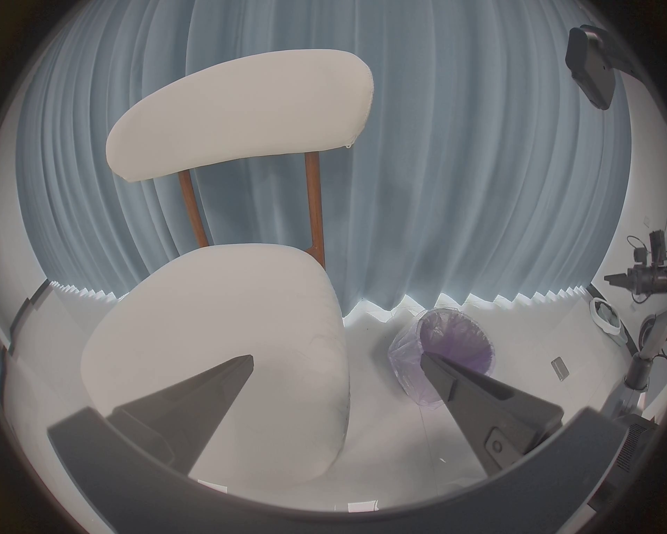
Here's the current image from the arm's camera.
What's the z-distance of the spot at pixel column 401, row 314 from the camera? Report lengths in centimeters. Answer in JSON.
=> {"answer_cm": 81.3}
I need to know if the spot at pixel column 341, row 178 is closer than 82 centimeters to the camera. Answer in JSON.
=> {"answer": true}
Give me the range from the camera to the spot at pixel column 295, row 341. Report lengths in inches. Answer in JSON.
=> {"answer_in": 6.9}
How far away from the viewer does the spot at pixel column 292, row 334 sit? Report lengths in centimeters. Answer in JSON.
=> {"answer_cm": 18.4}
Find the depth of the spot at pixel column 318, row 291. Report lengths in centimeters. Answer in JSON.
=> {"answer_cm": 24.9}
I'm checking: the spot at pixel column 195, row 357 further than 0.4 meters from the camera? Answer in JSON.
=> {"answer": false}
